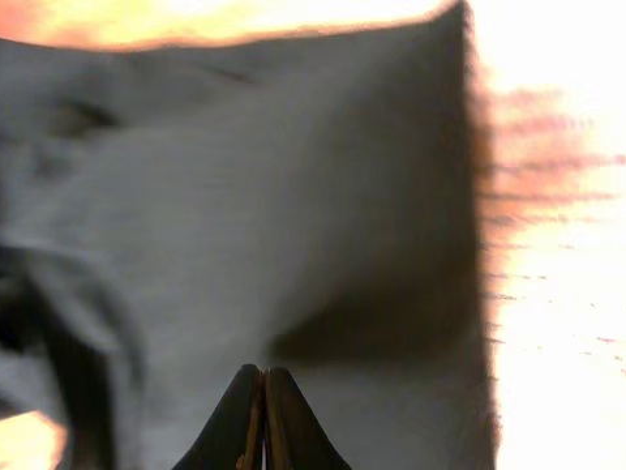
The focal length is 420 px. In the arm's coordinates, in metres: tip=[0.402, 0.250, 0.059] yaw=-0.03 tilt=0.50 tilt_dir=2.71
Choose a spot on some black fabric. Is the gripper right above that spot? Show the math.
Black fabric: at (145, 219)
Going straight down, the gripper lands at: (340, 297)
Gap right in the image ≈ -0.094 m
Gap up in the image ≈ 0.016 m
Image right, in the arm's axes = (cos(yaw), sin(yaw)) = (cos(-0.03), sin(-0.03)) = (1.000, -0.030)
Image up, in the arm's axes = (-sin(yaw), cos(yaw)) = (0.030, 1.000)
Move = gap right · image right + gap up · image up = -0.094 · (1.000, -0.030) + 0.016 · (0.030, 1.000) = (-0.094, 0.019) m
Goal = tip + move = (0.402, 0.250) + (-0.094, 0.019) = (0.308, 0.269) m
Distance to move = √((-0.094)² + 0.019²) = 0.096 m
Lined up (within 0.02 m)? 0.096 ≥ 0.02, so no
